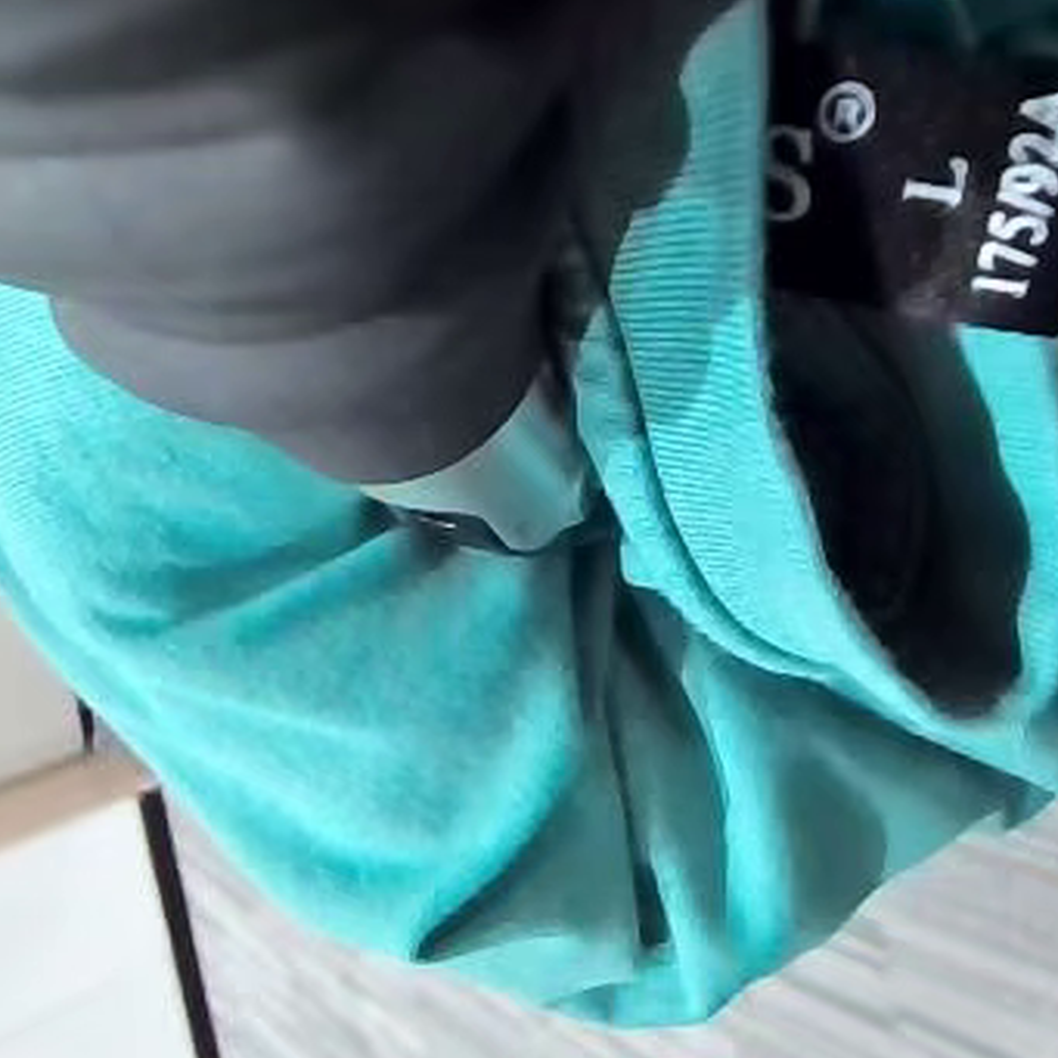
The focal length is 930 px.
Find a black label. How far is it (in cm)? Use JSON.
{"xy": [935, 181], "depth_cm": 8.1}
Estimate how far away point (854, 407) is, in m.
0.091
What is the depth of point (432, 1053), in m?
1.322
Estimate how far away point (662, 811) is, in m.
0.118
